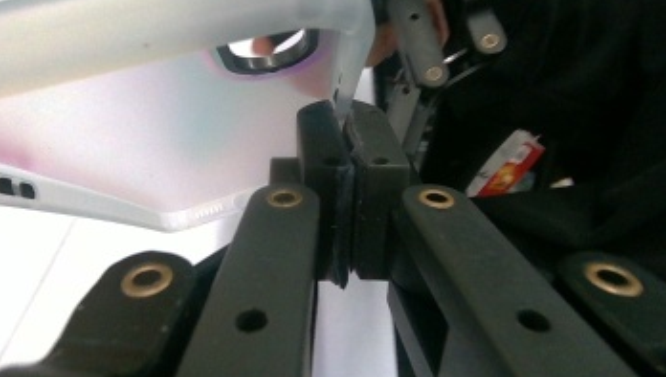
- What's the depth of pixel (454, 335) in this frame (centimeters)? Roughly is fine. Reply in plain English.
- Along the camera's viewing axis, pixel (454, 335) is 6 cm out.
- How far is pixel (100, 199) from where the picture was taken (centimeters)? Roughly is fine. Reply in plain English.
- Pixel (100, 199) is at a depth of 16 cm.
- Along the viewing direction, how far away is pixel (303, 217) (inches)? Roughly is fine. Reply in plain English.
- Pixel (303, 217) has a depth from the camera of 3 in.
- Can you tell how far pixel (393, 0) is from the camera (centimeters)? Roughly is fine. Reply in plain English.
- The camera is separated from pixel (393, 0) by 15 cm.
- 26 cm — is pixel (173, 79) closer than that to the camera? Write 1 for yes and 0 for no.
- 1
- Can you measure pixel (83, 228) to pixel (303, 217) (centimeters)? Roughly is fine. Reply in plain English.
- A straight line from pixel (83, 228) to pixel (303, 217) would be 21 cm long.
